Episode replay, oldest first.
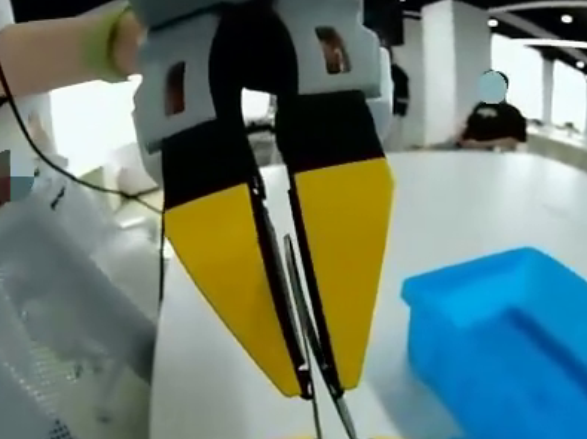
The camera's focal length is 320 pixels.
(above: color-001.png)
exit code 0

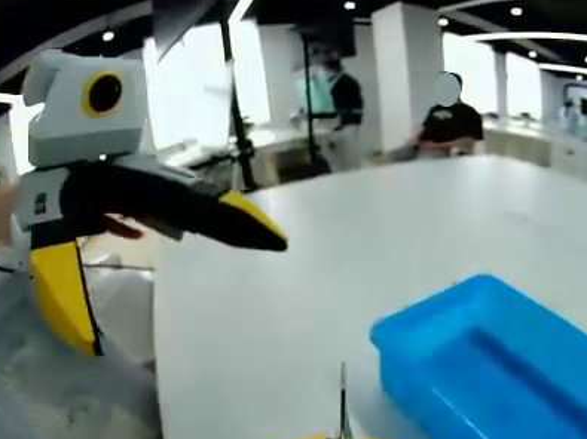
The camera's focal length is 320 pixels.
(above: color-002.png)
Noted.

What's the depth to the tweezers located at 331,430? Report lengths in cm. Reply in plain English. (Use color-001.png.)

The camera is separated from the tweezers located at 331,430 by 13.3 cm.

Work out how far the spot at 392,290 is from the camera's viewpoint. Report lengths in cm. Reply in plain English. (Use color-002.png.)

From where the picture was taken, the spot at 392,290 is about 31.1 cm away.

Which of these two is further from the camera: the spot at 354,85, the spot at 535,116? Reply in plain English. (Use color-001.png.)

In terms of distance to the camera, between the spot at 354,85 and the spot at 535,116 the larger belongs to the spot at 535,116.

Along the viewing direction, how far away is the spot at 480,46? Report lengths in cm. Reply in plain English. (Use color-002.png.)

Relative to the camera, the spot at 480,46 sits at a depth of 427.2 cm.

